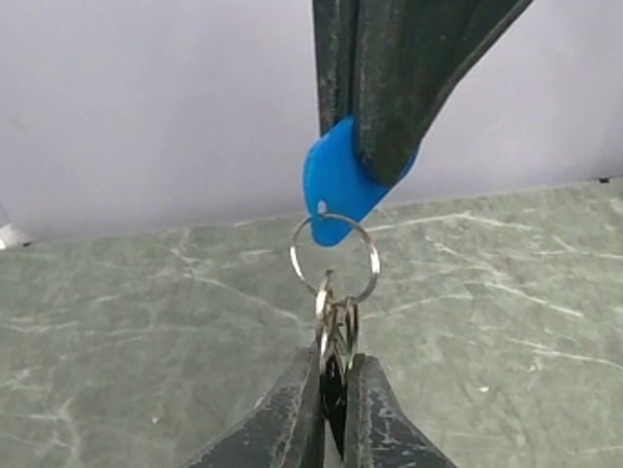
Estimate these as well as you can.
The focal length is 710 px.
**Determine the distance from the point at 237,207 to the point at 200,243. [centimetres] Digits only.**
9.7

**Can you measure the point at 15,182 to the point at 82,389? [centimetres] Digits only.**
34.7

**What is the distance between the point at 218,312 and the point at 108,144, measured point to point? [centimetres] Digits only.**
26.8

